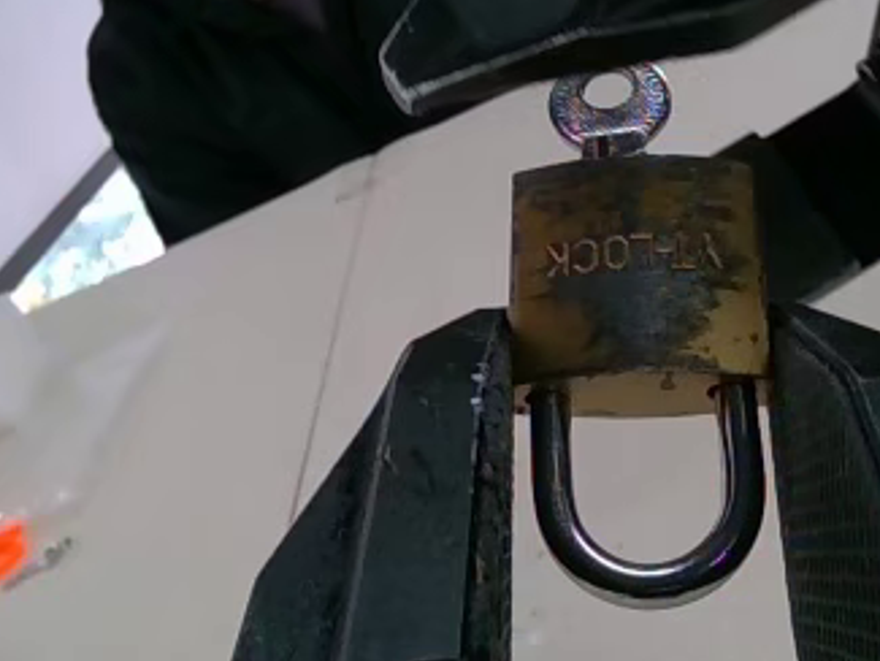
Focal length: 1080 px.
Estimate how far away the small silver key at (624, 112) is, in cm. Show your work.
True size ~ 1.2 cm
Endpoints: (553, 123), (671, 105)
Size in pixels = sqrt((671 - 553)**2 + (123 - 105)**2) = 119 px
Depth = focal length * true size / size in pixels = 1080 * 1.2 / 119 = 10.9 cm
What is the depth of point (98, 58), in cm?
87.0
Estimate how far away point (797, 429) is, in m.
0.091
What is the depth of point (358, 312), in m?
0.546
